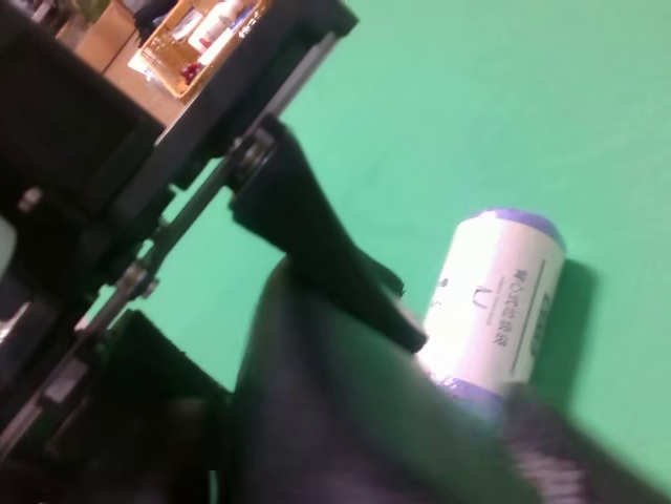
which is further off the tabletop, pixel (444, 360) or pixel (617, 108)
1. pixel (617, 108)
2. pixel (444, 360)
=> 2
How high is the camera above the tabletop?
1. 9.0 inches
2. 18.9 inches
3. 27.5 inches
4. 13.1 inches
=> 4
